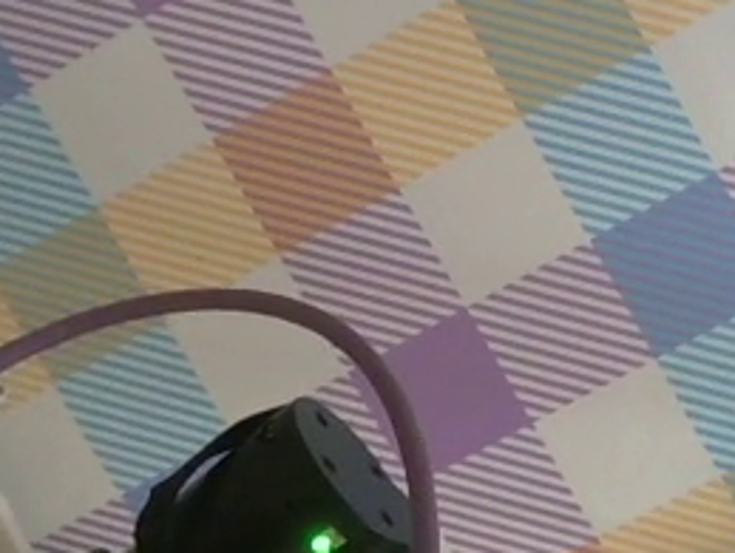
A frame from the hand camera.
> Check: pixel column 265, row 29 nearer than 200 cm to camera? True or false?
true
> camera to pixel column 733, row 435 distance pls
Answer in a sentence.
Pixel column 733, row 435 sits about 74.1 cm away.
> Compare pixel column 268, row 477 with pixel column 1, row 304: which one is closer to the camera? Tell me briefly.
Pixel column 268, row 477.
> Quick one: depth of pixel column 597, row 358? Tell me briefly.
Around 73.5 cm.
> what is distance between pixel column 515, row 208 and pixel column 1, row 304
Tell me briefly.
Straight line: 34.3 cm.
